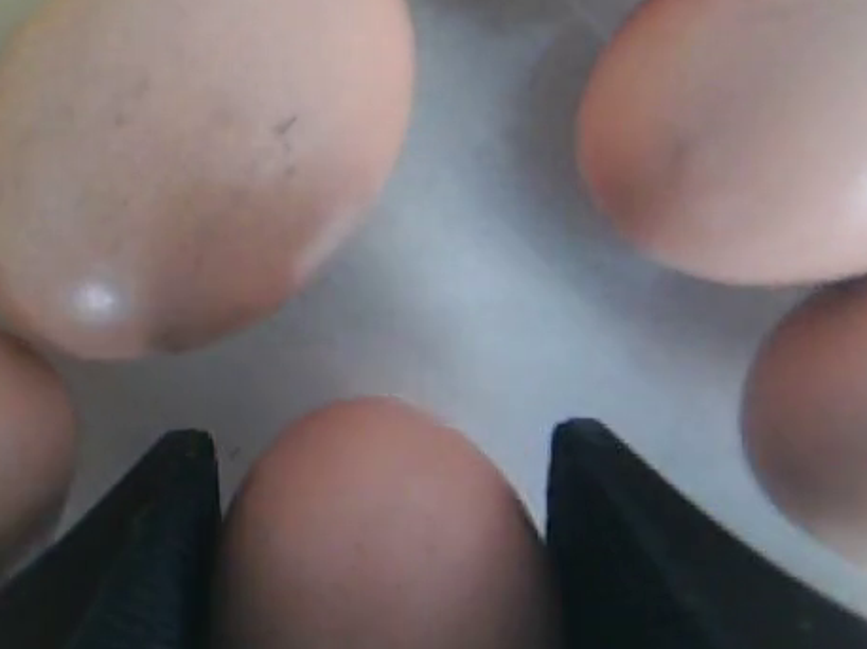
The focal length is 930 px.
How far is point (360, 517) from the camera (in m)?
0.096
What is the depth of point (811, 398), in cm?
10.9
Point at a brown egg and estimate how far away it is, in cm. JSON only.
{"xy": [387, 595], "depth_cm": 9.2}
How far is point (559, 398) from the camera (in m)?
0.142
